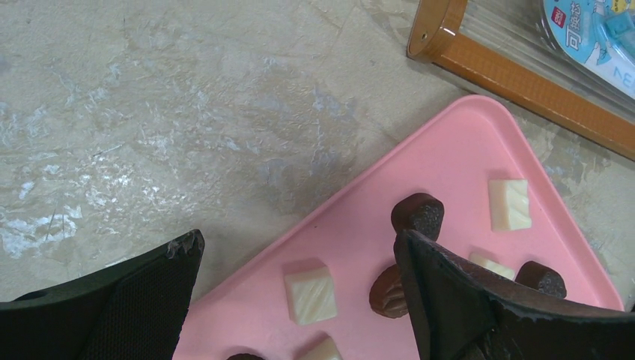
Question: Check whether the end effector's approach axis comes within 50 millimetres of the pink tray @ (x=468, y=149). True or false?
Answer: False.

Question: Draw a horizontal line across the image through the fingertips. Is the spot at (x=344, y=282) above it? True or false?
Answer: False.

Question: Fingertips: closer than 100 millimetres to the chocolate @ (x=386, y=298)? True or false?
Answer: True.

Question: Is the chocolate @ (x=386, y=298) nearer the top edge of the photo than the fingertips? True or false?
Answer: False.

